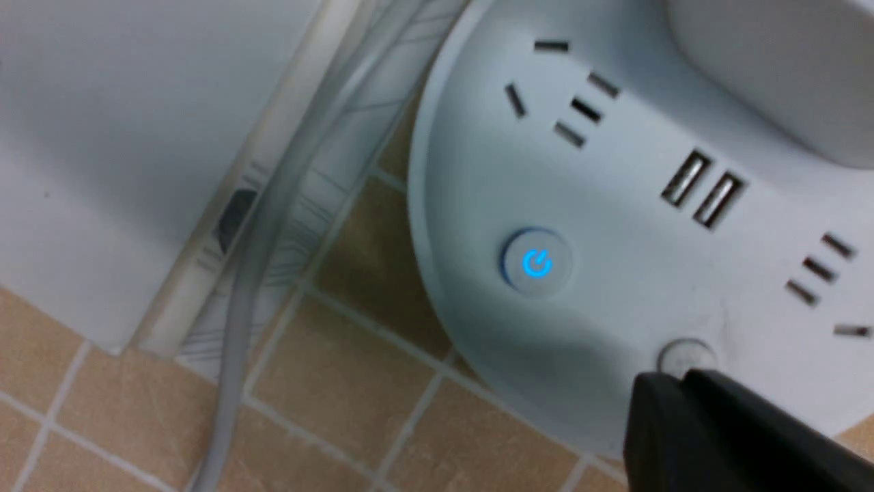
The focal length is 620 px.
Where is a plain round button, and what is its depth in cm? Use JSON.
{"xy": [685, 355], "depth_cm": 14.2}
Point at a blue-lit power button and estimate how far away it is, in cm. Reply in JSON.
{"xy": [536, 263], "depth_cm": 14.2}
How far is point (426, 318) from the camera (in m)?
0.18
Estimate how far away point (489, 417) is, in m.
0.18
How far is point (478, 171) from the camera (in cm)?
14.3
